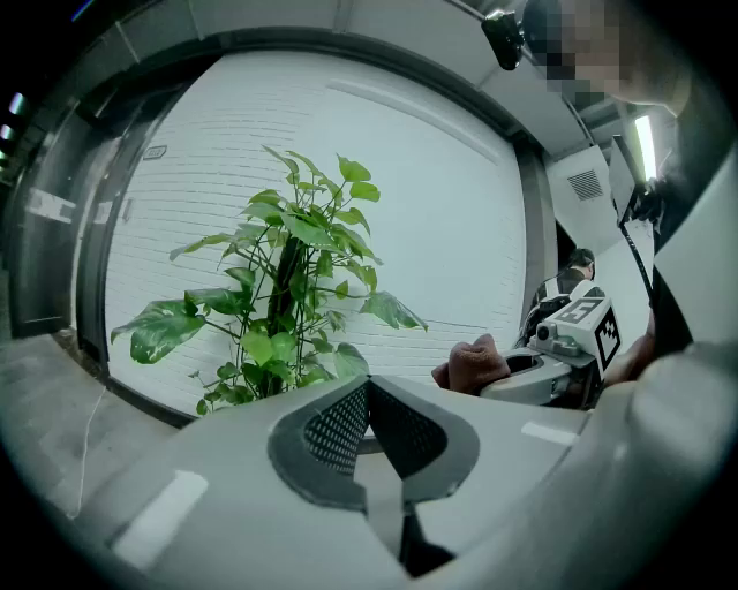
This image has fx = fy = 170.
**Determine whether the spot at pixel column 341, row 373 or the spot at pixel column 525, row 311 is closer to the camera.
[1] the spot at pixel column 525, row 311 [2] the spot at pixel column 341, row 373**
[2]

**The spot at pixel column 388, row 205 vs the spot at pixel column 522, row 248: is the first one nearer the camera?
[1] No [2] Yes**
[2]

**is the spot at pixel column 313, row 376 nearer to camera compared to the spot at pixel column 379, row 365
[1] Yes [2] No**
[1]

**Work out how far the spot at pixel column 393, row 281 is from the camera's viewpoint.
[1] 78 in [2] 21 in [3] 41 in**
[3]

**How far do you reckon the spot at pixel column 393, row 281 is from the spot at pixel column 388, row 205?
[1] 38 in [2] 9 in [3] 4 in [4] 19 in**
[4]

